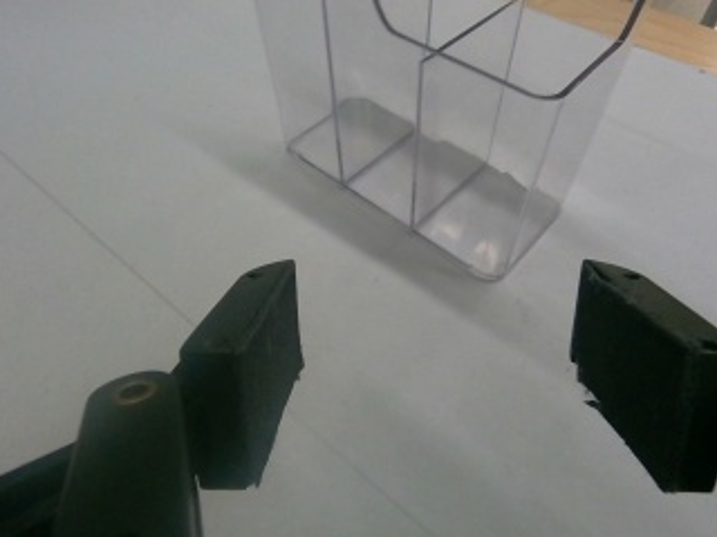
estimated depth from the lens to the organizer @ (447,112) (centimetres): 15.0
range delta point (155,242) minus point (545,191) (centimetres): 4.8
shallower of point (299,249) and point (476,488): point (476,488)
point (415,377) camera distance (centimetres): 17.4
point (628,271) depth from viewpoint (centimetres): 9.0
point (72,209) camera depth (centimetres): 23.1
